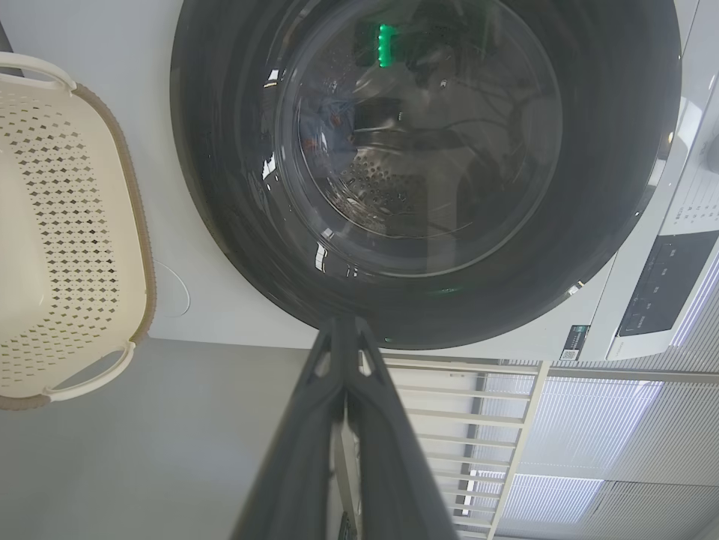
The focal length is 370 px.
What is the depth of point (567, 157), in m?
0.36
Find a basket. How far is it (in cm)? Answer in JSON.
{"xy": [16, 274], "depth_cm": 42.0}
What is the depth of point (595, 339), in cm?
45.4
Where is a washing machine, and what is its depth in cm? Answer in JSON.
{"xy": [456, 169], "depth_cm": 42.3}
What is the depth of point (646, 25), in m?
0.28
